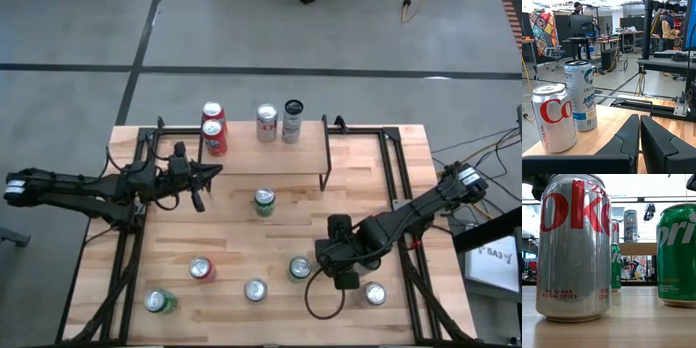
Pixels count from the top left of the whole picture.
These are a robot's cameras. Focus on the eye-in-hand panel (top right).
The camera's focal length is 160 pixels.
the silver Coke can near column 554, row 124 estimated length - 13 cm
